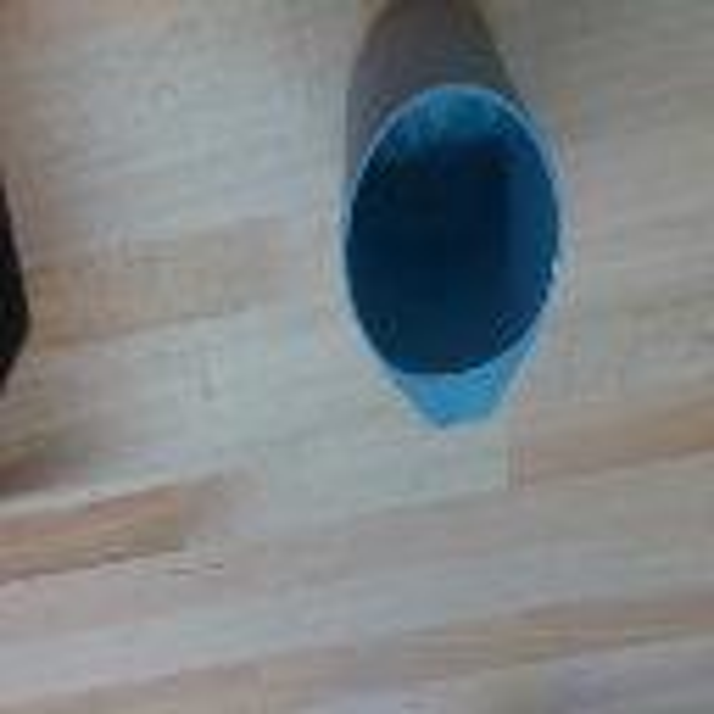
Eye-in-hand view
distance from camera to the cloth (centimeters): not in view
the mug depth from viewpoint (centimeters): 33
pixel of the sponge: can't see any sponge
